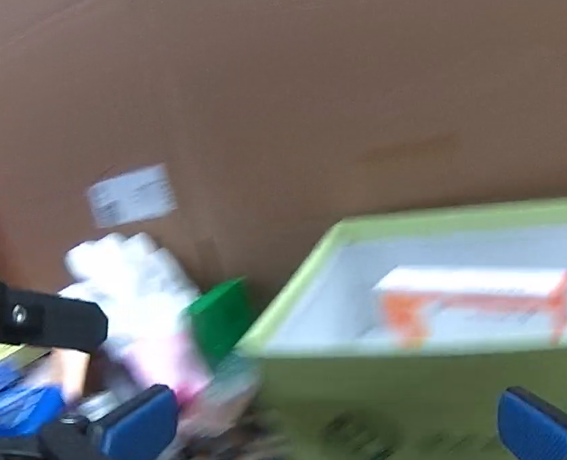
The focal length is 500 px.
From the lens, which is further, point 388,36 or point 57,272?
point 57,272

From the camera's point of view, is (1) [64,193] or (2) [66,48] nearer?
(2) [66,48]

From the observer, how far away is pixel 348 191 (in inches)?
13.26

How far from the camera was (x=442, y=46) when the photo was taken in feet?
0.919

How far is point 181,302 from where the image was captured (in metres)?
0.384

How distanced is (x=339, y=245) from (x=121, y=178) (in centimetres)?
19.1

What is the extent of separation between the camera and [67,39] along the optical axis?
0.370 meters

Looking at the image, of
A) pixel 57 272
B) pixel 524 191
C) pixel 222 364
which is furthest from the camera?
pixel 57 272

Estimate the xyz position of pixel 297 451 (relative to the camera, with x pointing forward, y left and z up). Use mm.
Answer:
(222, -5, -106)

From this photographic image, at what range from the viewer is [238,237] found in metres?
0.380

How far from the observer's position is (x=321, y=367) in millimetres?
196

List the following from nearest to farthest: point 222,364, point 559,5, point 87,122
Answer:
1. point 559,5
2. point 222,364
3. point 87,122

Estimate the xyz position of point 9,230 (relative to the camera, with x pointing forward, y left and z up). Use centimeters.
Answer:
(47.5, 29.4, 0.4)

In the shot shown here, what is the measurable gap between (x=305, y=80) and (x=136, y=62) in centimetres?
13.6

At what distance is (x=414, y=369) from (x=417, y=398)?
0.016m

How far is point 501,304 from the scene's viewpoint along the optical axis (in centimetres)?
26.4

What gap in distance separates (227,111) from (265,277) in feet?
0.422

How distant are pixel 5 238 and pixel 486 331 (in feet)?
1.559

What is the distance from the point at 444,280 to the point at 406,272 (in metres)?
0.030

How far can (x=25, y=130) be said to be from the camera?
1.380 feet

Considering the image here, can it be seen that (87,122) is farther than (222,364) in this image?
Yes

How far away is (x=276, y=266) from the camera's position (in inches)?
14.87

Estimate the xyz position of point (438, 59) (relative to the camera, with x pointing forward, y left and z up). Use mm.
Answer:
(284, -93, 107)
